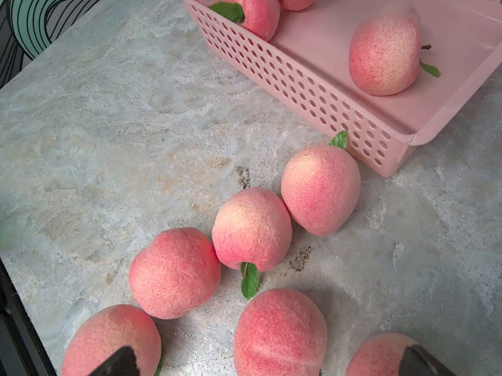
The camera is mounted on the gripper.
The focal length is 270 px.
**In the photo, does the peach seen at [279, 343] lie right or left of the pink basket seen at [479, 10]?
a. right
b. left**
b

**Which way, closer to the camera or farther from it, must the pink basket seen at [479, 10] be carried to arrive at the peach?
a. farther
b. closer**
b

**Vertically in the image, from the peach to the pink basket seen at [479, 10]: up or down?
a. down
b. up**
b

